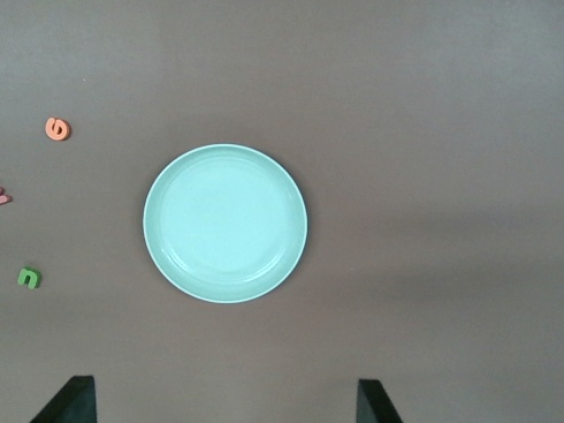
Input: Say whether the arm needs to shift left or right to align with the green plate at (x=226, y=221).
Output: left
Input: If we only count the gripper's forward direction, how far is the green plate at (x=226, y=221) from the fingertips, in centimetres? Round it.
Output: 40 centimetres
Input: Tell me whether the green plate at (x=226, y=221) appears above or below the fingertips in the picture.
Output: above
